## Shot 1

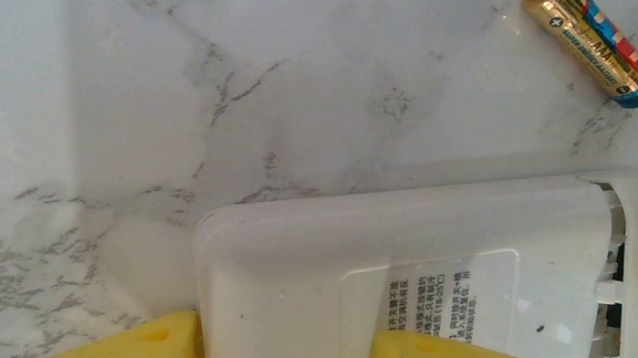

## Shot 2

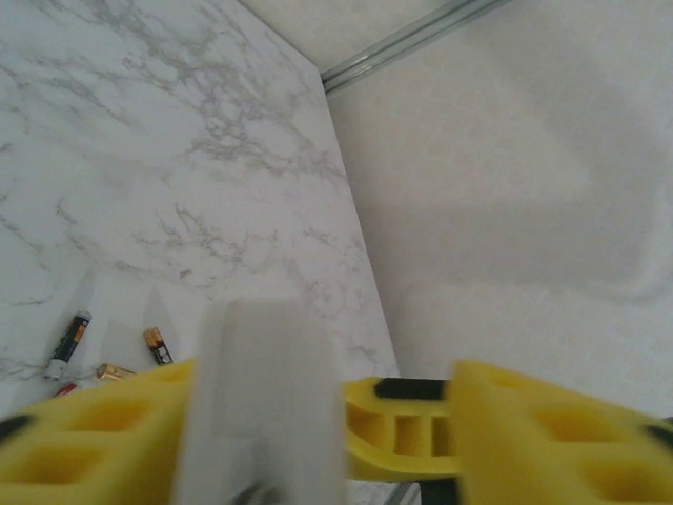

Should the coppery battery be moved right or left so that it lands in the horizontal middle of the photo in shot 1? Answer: Left.
